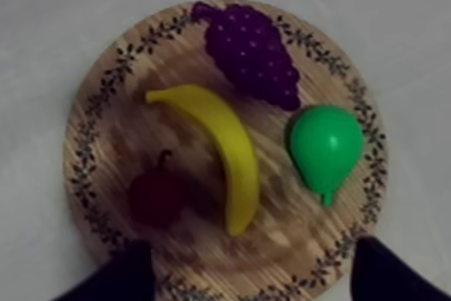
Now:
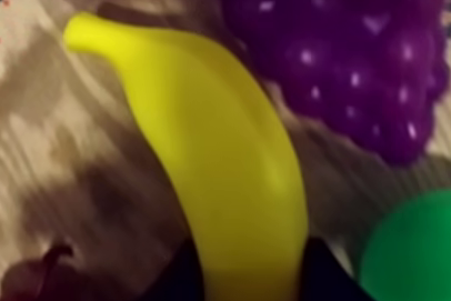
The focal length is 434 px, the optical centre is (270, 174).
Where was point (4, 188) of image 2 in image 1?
[135, 136]
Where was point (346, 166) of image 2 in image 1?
[278, 113]
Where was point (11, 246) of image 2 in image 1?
[138, 163]
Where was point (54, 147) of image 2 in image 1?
[160, 117]
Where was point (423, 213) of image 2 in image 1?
[307, 112]
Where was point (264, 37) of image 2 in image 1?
[240, 58]
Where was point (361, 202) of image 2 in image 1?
[288, 128]
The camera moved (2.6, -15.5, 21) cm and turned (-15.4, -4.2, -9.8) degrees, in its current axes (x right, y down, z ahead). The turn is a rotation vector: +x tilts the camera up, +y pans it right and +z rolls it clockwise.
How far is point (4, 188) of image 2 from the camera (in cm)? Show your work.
Match in image 1: (135, 136)
Lens distortion: too large to triangulate
Depth ≈ 14.3 cm
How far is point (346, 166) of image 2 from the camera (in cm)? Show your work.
Match in image 1: (278, 113)
Lens distortion: small
Without the rotation = (278, 113) rotated by (15.4, 4.2, 9.8) degrees = (334, -9)
Shift in y = -9 − 166 = -175 px
Pixels from centre = -9 − 174 = -183 px
Depth = (focal length × move down − pixels from centre × move ahead) / shift = (434 × (-15.5) − (-183) × 21) / (-175) = (-6727 − (-3843)) / (-175) = -2884 / (-175) = 16.5 cm
